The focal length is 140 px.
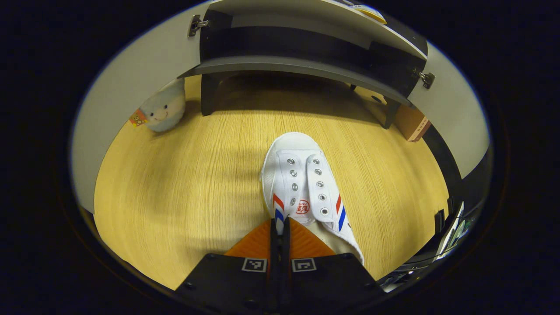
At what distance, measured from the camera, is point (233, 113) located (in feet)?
0.872

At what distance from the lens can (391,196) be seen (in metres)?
0.193

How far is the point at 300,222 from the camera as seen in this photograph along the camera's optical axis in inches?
5.77

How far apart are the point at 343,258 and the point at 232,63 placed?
0.295 meters

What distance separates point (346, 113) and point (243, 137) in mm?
265

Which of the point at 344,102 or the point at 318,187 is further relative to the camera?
the point at 344,102

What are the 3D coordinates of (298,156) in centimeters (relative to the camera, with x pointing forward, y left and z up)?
(18.5, -2.4, 0.4)

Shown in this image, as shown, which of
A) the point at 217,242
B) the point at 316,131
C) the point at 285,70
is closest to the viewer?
the point at 217,242

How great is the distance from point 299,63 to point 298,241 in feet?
0.927

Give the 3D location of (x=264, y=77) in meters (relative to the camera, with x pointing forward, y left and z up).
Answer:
(0.385, 0.052, 0.306)

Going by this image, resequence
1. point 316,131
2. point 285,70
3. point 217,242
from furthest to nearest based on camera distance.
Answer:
point 316,131 → point 285,70 → point 217,242

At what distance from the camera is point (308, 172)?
0.561 ft

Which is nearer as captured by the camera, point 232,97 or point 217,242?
point 217,242

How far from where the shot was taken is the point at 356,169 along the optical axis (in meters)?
0.219

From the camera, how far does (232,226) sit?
0.150 meters

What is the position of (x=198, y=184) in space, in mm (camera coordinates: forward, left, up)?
(175, 118, -42)

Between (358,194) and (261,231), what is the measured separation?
0.533ft

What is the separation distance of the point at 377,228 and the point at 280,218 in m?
0.168

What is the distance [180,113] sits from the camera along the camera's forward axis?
22.8cm

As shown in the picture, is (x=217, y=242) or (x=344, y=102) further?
(x=344, y=102)

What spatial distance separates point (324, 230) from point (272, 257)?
0.098 metres

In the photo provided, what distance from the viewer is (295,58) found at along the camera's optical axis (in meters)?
0.206

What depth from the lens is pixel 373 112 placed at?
0.351m
